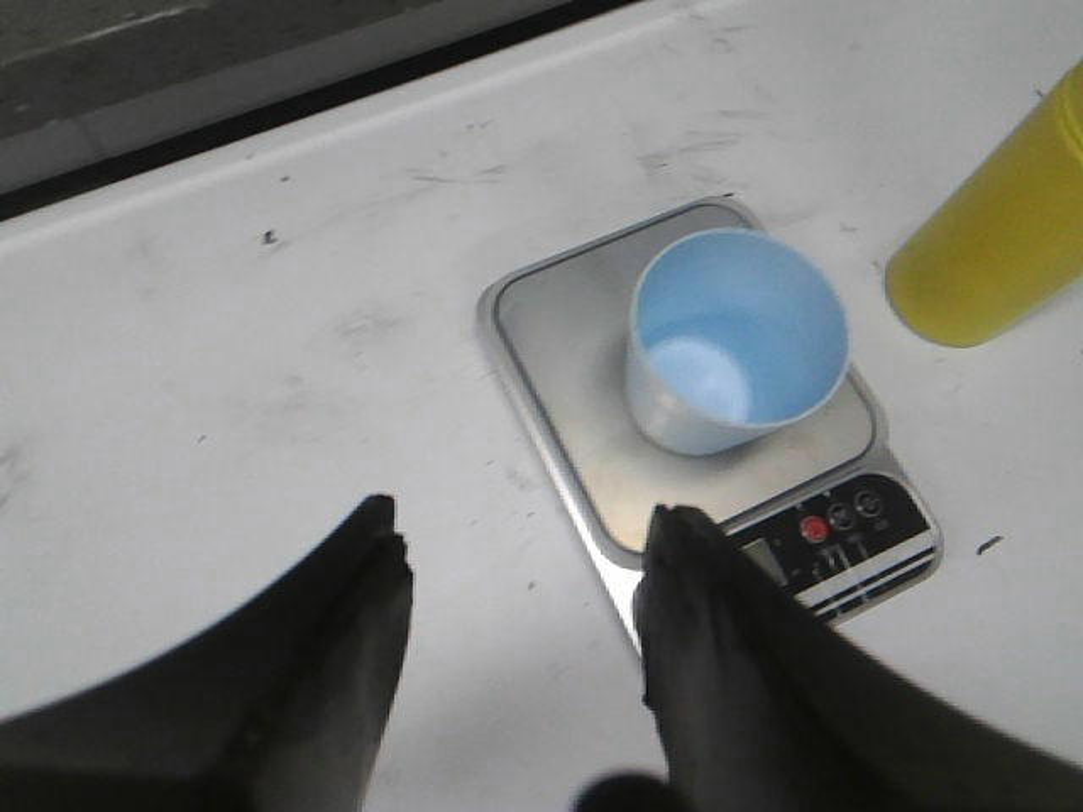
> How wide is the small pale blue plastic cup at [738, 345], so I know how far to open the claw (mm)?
76 mm.
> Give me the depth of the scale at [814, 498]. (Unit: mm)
366 mm.
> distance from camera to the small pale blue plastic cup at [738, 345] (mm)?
353 mm.
